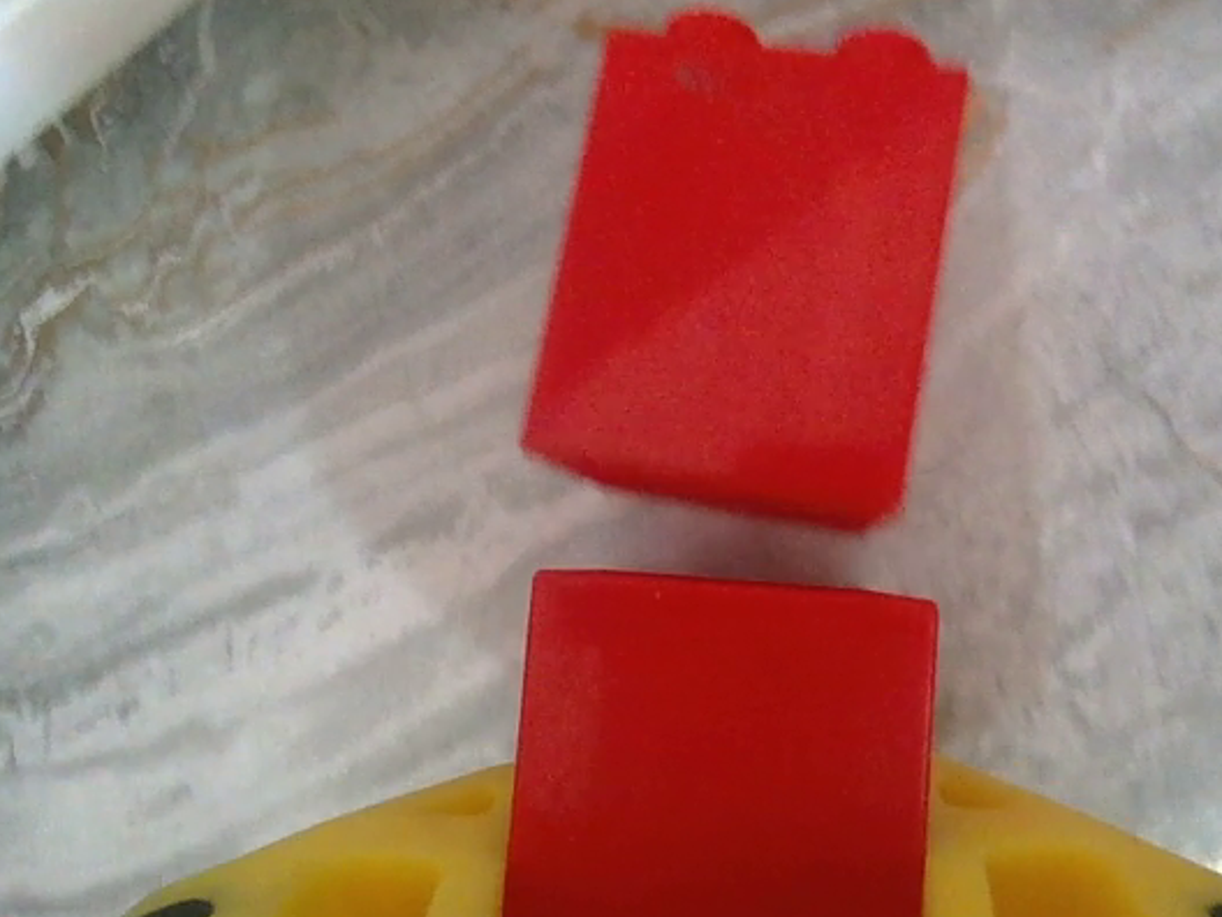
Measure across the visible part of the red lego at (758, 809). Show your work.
Physical size: about 3.0 cm
Edges: (514, 796), (923, 818)
Size in the image = sqrt((923 - 514)^2 + (818 - 796)^2) = 410 px
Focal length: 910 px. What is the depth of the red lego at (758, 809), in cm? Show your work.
Distance from the camera = focal length * physical size / size in the image = 910 * 3.0 / 410 = 6.7 cm
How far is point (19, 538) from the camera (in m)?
0.114
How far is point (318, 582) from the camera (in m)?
0.109
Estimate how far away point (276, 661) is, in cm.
10.8
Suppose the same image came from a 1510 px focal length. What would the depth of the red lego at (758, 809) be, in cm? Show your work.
Distance from the camera = focal length * physical size / size in the image = 1510 * 3.0 / 410 = 11.0 cm
